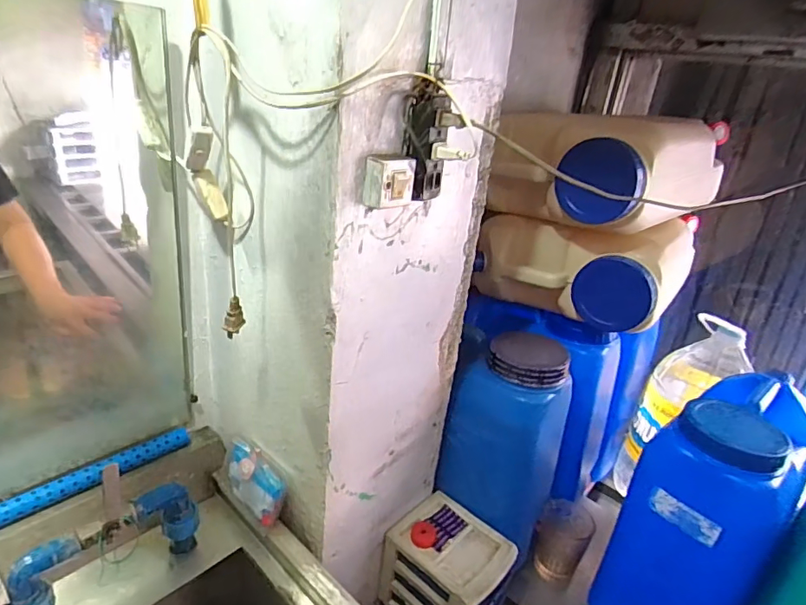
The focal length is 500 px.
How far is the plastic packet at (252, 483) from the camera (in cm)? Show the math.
Edges: (229, 450), (280, 512)
Actual span ≈ 11.0 cm
Span in pixels = sqrt((280 - 229)^2 + (512 - 450)^2) = 80 px
Distance from the camera = focal length * actual span / span in pixels = 500 * 11.0 / 80 = 68.8 cm
